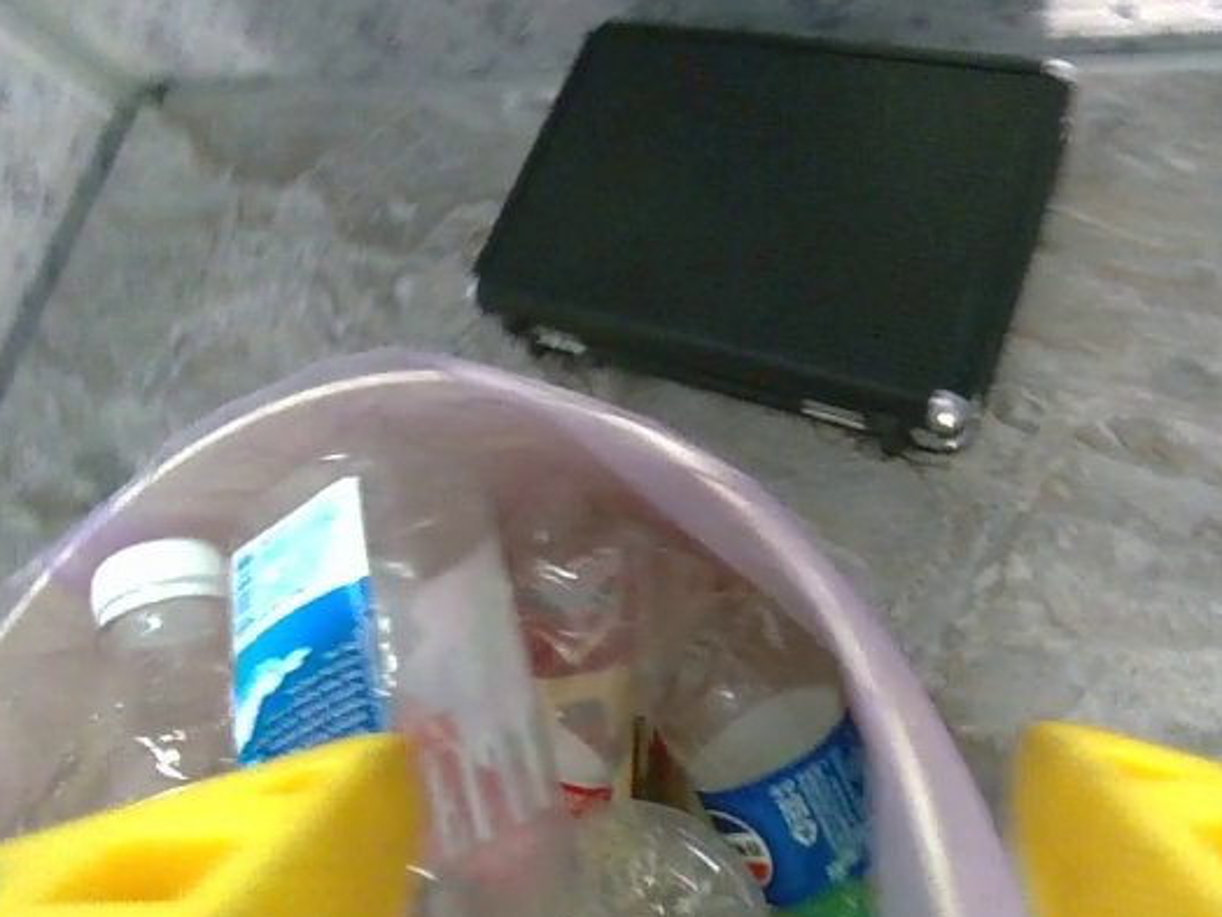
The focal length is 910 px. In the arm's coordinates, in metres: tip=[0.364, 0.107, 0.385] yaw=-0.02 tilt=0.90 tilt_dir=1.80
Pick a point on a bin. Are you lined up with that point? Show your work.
Bin: at (950, 899)
Where the gripper would land if it went straight down: (958, 812)
Offset right in the picture ≈ 0.016 m
Offset up in the picture ≈ -0.016 m
Picture right, in the arm's axes = (cos(yaw), sin(yaw)) = (cos(-0.02), sin(-0.02)) = (1.000, -0.020)
Picture up, in the arm's axes = (-sin(yaw), cos(yaw)) = (0.020, 1.000)
Move = offset right · picture right + offset up · picture up = 0.016 · (1.000, -0.020) + (-0.016) · (0.020, 1.000) = (0.016, -0.016) m
Goal = tip + move = (0.364, 0.107) + (0.016, -0.016) = (0.380, 0.091) m
Distance to move = √(0.016² + (-0.016)²) = 0.023 m
Lined up (within 0.02 m)? 0.023 ≥ 0.02, so no
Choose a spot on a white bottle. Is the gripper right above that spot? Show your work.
White bottle: at (162, 589)
Where the gripper would land if it went straight down: (958, 812)
Offset right in the picture ≈ -0.170 m
Offset up in the picture ≈ 0.053 m
Picture right, in the arm's axes = (cos(yaw), sin(yaw)) = (cos(-0.02), sin(-0.02)) = (1.000, -0.020)
Picture up, in the arm's axes = (-sin(yaw), cos(yaw)) = (0.020, 1.000)
Move = offset right · picture right + offset up · picture up = -0.170 · (1.000, -0.020) + 0.053 · (0.020, 1.000) = (-0.169, 0.056) m
Goal = tip + move = (0.364, 0.107) + (-0.169, 0.056) = (0.195, 0.163) m
Distance to move = √((-0.169)² + 0.056²) = 0.178 m
Lined up (within 0.02 m)? 0.178 ≥ 0.02, so no
